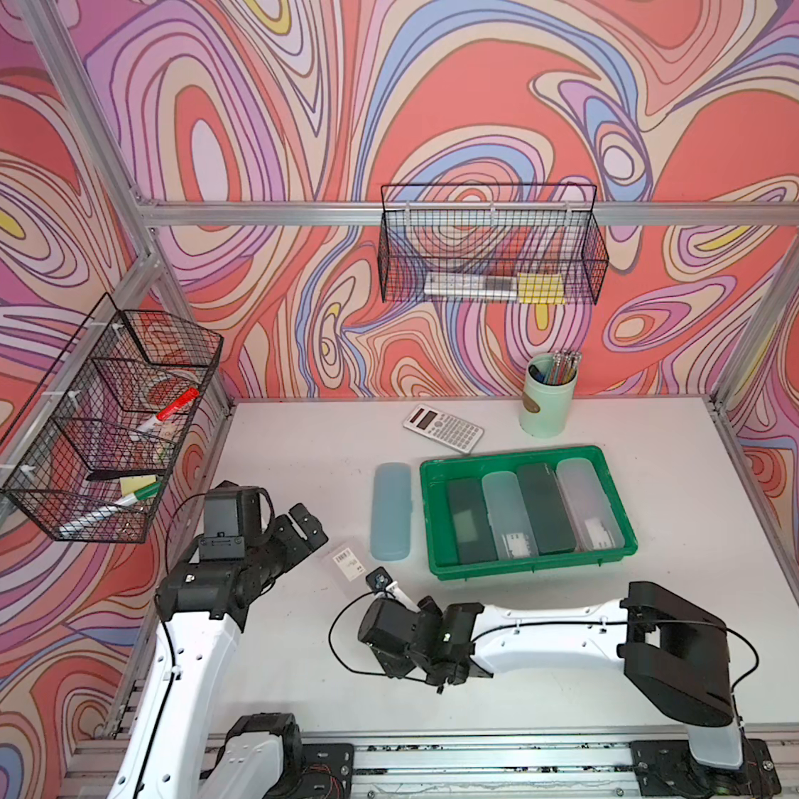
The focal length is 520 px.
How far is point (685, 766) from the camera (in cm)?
74.4
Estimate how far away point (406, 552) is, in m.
0.98
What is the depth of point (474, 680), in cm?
59.6
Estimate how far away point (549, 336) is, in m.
1.15
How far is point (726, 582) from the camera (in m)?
0.94
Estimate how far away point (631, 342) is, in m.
1.16
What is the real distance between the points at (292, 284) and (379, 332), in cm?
20.0
